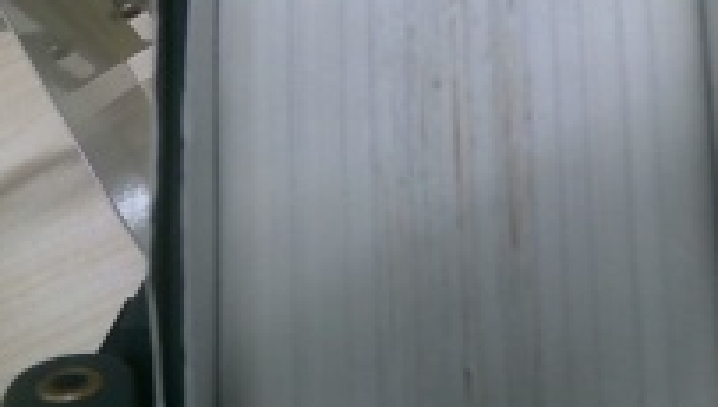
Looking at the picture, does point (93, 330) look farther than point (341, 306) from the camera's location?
Yes

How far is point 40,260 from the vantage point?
0.884ft

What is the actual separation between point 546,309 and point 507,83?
1.9 centimetres

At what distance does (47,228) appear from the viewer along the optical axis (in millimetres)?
271

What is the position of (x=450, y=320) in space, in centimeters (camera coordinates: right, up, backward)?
(0.8, -1.0, -6.5)

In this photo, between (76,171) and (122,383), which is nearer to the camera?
(122,383)

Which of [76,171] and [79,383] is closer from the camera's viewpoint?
[79,383]

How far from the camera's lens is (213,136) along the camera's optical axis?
0.07m

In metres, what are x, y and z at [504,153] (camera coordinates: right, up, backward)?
(0.012, 0.004, -0.065)

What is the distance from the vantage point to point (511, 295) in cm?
6.4

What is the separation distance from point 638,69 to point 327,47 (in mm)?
26

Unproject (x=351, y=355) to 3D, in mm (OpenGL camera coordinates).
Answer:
(-1, -13, -65)

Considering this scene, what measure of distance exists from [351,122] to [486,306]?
0.76 inches

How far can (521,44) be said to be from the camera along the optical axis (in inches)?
2.60

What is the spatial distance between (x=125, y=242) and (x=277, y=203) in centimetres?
22.0

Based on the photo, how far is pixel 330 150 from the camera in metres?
0.07

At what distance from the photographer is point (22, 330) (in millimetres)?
267

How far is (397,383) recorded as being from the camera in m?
0.07

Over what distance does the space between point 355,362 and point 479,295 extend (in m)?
0.01

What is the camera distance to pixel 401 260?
6.5 cm
